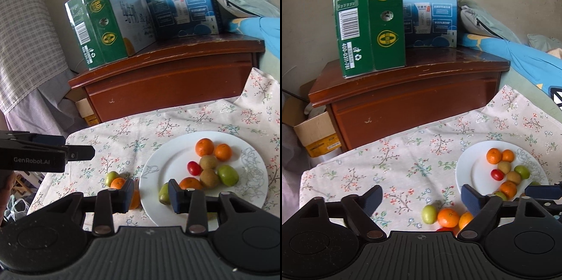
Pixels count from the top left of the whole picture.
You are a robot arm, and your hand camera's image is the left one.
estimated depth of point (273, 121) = 24.2 centimeters
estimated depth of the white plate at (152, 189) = 23.9 centimeters
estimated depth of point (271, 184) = 17.5 centimeters
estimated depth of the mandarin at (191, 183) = 20.4 centimeters
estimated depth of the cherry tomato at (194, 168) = 23.4 centimeters
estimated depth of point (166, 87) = 36.4 centimeters
